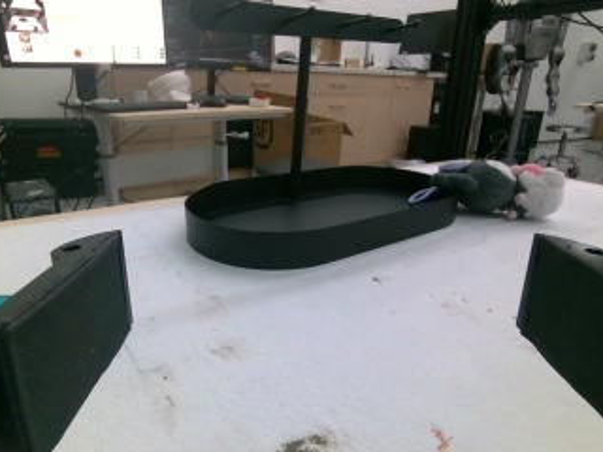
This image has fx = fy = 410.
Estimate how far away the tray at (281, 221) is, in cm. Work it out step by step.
Physical span ≈ 24.9 cm
Edges: (186, 234), (454, 200)
Apparent span = sqrt((454 - 186)^2 + (234 - 200)^2) = 270 px
Distance from the camera = focal length * physical span / apparent span = 410 * 24.9 / 270 = 37.8 cm
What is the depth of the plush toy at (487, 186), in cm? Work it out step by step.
Physical span ≈ 5.3 cm
Edges: (486, 211), (490, 160)
Apparent span = sqrt((490 - 486)^2 + (211 - 160)^2) = 51 px
Distance from the camera = focal length * physical span / apparent span = 410 * 5.3 / 51 = 42.6 cm
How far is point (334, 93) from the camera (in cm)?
302.6
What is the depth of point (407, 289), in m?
0.284
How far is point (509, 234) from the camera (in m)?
0.390
